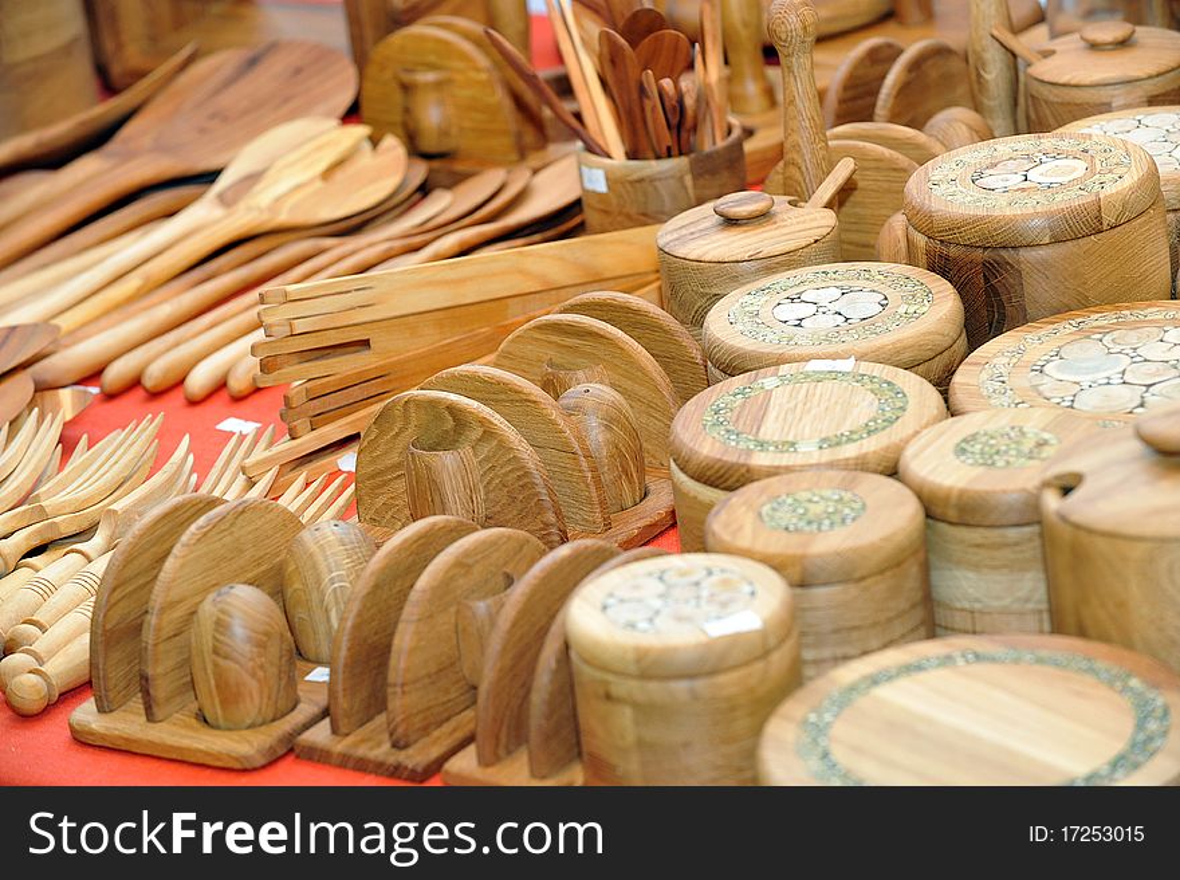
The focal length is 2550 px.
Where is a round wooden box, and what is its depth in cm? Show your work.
Position in the image: (793, 428)
Endpoints: (669, 466), (932, 385)
Apparent span = √((932 − 669)² + (466 − 385)²) = 275 px
Physical span ≈ 12.5 cm
Distance from the camera = focal length × physical span / apparent span = 2550 × 12.5 / 275 = 115.9 cm
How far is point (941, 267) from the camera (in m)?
1.293
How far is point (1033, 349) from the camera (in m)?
1.213
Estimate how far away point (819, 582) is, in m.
1.042
